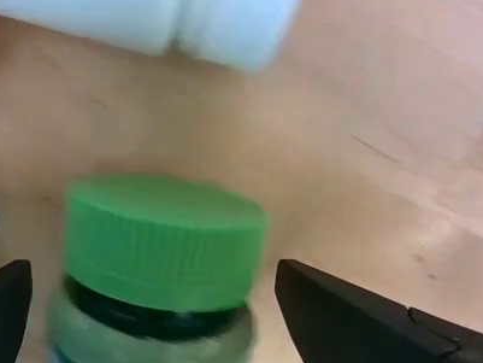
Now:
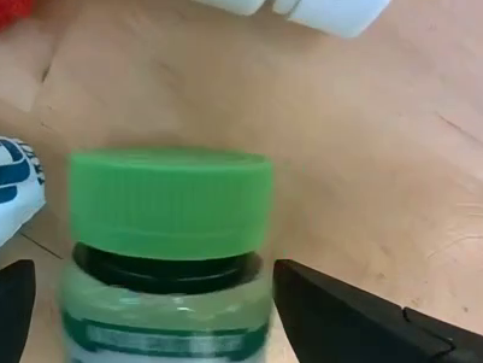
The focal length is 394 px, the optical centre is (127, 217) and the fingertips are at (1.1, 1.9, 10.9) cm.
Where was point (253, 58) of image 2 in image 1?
[179, 91]
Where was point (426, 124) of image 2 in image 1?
[348, 147]
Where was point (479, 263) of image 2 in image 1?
[401, 267]
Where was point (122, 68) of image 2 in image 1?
[54, 103]
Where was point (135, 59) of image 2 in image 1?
[67, 95]
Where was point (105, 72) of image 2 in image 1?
[37, 108]
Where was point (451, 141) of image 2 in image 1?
[368, 160]
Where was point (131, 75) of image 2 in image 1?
[64, 110]
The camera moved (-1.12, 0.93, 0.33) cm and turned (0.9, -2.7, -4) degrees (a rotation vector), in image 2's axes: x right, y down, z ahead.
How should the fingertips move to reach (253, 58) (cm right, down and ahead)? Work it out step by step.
Same point in image 1: (179, 91)
Lens distortion: small
Corrected for the turn = (179, 91) rotated by (-0.9, 2.7, 4) degrees = (206, 101)
Parallax in x = 206 - 253 = -47 px
Pixels from centre = 206 - 127 = 79 px
Depth = (focal length * move right - pixels from centre * move ahead) / parallax = (394 * (-1.12) - 79 * 0.33) / (-47) = (-441.28 - 26.07) / (-47) = -467.35 / (-47) = 9.9 cm
Right of the camera = (x - centre x) * depth / focal length = (253 - 127) * 9.9 / 394 = 3.2 cm
Down from the camera = (y - centre y) * depth / focal length = (58 - 217) * 9.9 / 394 = -4.0 cm
From the fingertips = (right, down, depth) - fingertips = (3.2, -4.0, 9.9) - (1.1, 1.9, 10.9) = (2.1, -5.9, -1.0) cm
Between the fingers? no
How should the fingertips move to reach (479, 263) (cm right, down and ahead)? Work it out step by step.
Same point in image 1: (401, 267)
Lens distortion: small
Corrected for the turn = (401, 267) rotated by (-0.9, 2.7, 4) degrees = (426, 296)
Parallax in x = 426 - 479 = -53 px
Pixels from centre = 426 - 127 = 299 px
Depth = (focal length * move right - pixels from centre * move ahead) / parallax = (394 * (-1.12) - 299 * 0.33) / (-53) = (-441.28 - 98.67) / (-53) = -539.95 / (-53) = 10.2 cm
Right of the camera ~ 9.3 cm
Down from the camera ~ 1.2 cm
From the fingertips = (right, down, depth) - fingertips = (9.3, 1.2, 10.2) - (1.1, 1.9, 10.9) = (8.2, -0.7, -0.7) cm
Between the fingers? no
